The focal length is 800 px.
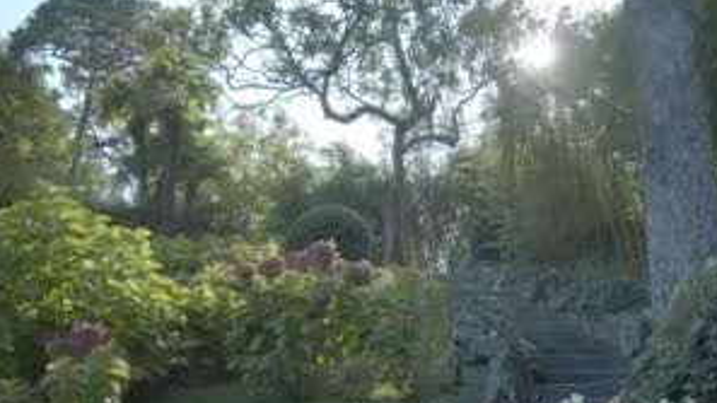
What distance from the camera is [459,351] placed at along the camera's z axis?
18.8 feet

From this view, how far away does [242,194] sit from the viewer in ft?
75.1

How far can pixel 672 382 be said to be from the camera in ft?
10.6

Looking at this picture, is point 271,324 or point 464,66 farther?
point 464,66

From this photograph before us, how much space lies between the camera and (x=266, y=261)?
497 cm

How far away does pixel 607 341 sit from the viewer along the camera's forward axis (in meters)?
6.96

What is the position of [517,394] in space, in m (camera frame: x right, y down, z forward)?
(1.04, 1.25, 5.12)

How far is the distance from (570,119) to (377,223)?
35.9ft

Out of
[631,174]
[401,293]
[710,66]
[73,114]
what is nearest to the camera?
[401,293]

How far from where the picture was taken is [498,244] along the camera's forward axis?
11866mm

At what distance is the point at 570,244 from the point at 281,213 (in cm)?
1185

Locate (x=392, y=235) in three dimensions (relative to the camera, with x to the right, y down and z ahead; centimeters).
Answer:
(49, 49, 1145)

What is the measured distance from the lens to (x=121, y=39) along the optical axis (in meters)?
23.6

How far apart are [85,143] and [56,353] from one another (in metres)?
21.7

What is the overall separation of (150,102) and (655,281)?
15.2 metres

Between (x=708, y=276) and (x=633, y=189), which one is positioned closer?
(x=708, y=276)

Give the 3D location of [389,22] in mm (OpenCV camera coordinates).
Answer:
(401, -2233, 10100)

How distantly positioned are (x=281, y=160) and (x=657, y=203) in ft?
58.6

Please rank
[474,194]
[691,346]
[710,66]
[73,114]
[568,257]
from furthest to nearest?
[73,114] > [474,194] > [568,257] > [710,66] > [691,346]

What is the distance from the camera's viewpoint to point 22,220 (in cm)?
421

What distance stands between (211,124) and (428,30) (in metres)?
10.5

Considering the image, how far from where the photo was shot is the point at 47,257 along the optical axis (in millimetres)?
4131

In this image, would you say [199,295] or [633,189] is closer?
[199,295]
